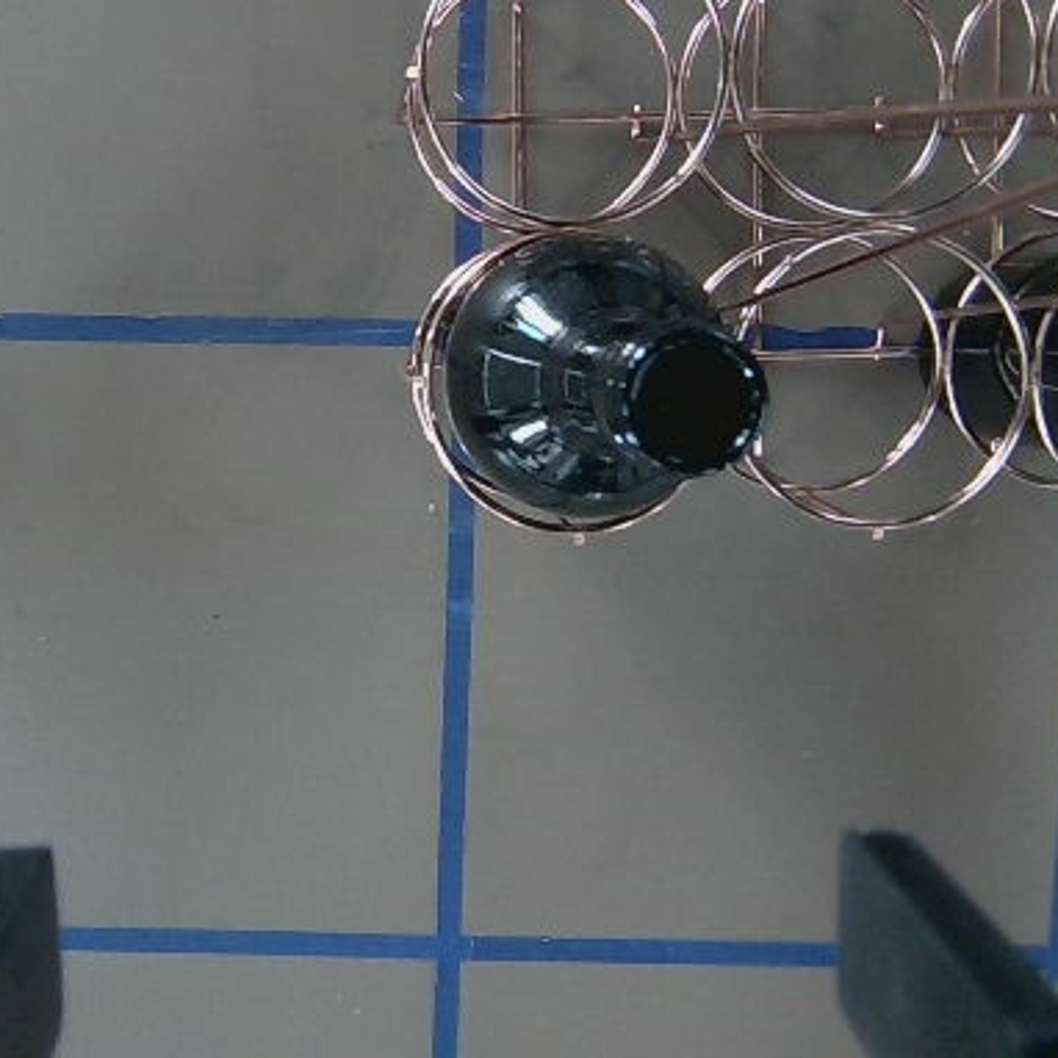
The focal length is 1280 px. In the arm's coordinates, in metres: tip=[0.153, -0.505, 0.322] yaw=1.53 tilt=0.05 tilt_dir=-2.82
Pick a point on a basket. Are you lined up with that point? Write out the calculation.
Basket: pixel (782, 90)
Spot straight below the gripper: (395, 509)
Offset right in the image ≈ 0.145 m
Offset up in the image ≈ 0.155 m
Image right, in the arm's axes = (cos(yaw), sin(yaw)) = (cos(1.53), sin(1.53)) = (0.041, 0.999)
Image up, in the arm's axes = (-sin(yaw), cos(yaw)) = (-0.999, 0.041)
Move = offset right · image right + offset up · image up = 0.145 · (0.041, 0.999) + 0.155 · (-0.999, 0.041) = (-0.149, 0.151) m
Goal = tip + move = (0.153, -0.505) + (-0.149, 0.151) = (0.004, -0.354) m
Length of the move = √((-0.149)² + 0.151²) = 0.212 m
Lined up (within 0.02 m)? 0.212 ≥ 0.02, so no
